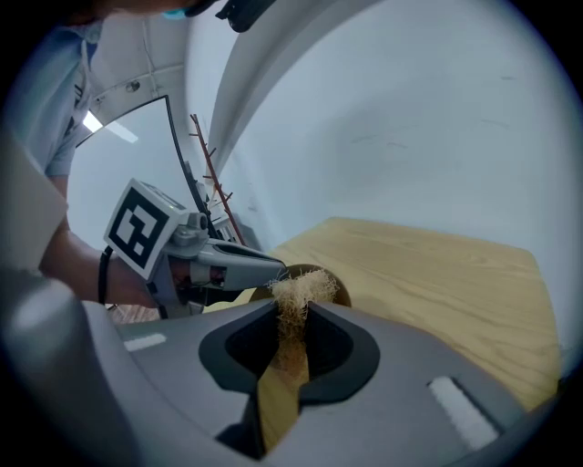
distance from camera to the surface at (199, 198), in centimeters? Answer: 66.1 cm.
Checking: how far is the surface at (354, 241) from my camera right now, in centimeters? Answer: 32.3 cm.
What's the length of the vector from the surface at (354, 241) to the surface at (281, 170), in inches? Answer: 19.5 in.
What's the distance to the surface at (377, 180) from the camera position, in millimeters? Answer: 319 mm.
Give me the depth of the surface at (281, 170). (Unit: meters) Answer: 0.633 m.
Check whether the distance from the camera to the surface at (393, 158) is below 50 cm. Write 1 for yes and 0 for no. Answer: 1
